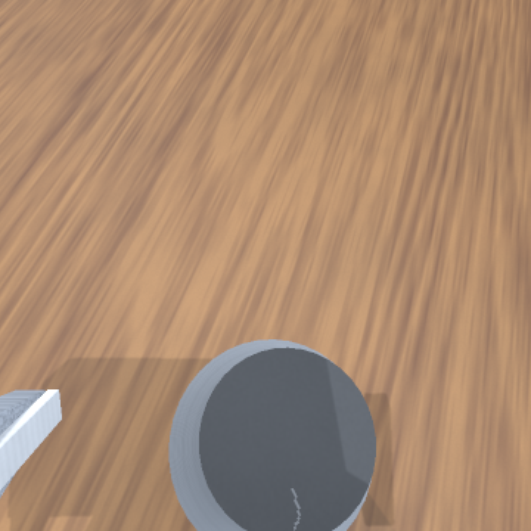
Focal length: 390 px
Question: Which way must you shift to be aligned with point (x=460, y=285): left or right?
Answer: Right

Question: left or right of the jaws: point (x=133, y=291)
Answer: Left

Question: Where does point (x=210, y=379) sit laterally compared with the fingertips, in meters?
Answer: Left: 0.022 m

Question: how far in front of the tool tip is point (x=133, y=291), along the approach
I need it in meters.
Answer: 0.095 m

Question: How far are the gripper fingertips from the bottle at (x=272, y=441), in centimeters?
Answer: 2.2 cm

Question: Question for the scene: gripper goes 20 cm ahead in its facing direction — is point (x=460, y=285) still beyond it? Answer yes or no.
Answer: No

